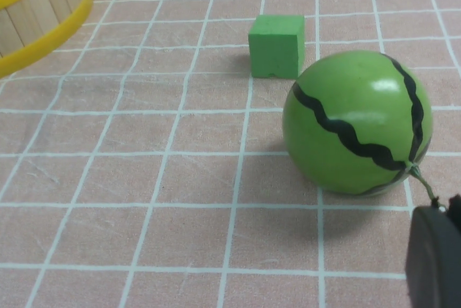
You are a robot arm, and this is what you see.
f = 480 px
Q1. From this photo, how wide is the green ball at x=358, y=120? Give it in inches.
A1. 3 in

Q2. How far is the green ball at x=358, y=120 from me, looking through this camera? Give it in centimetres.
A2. 23 cm

